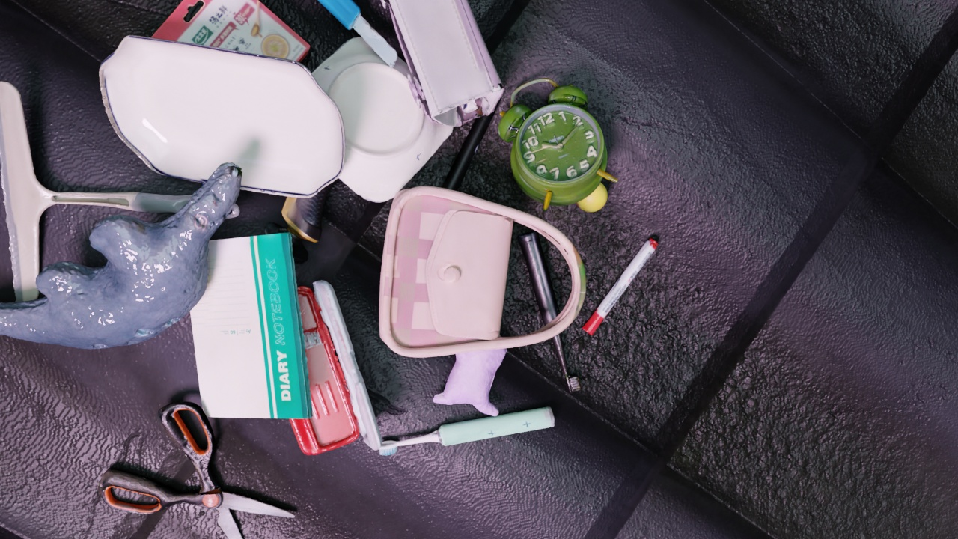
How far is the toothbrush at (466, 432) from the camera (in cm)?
85.7
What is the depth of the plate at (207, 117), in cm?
73.4
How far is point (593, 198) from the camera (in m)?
0.828
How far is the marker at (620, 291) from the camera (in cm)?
87.7
